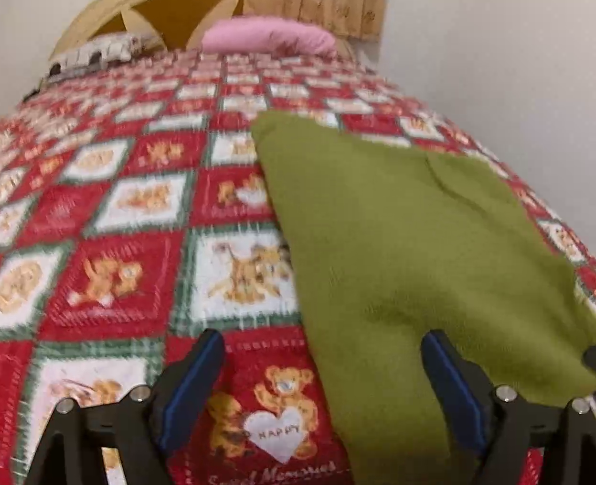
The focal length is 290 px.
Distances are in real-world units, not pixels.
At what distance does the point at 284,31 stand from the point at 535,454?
1.254 metres

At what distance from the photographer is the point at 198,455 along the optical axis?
0.299 ft

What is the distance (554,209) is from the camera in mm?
925

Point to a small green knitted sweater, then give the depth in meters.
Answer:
(405, 265), 0.142 meters

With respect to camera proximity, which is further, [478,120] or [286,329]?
[478,120]

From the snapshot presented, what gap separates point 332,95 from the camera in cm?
53.6

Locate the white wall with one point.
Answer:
(543, 73)

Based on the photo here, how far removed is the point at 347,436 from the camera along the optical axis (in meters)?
0.101

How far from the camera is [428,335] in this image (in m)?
0.102

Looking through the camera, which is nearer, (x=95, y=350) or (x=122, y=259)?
(x=95, y=350)

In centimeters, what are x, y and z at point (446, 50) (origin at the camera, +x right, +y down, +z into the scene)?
(91.5, -124.7, 140.4)

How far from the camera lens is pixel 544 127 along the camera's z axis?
0.896 m

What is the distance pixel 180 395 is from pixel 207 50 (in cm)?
116.7

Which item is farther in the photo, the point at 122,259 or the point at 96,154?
the point at 96,154

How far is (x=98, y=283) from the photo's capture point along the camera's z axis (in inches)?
6.08

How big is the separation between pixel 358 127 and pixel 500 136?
1295 mm

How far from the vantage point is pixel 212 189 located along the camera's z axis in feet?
0.800

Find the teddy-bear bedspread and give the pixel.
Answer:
(114, 275)

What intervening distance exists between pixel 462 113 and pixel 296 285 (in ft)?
5.857

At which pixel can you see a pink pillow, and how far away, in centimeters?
(271, 38), 91.2 centimeters

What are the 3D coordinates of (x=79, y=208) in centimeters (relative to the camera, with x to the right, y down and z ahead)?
(-20.1, -3.3, 21.3)

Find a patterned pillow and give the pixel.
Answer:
(100, 52)
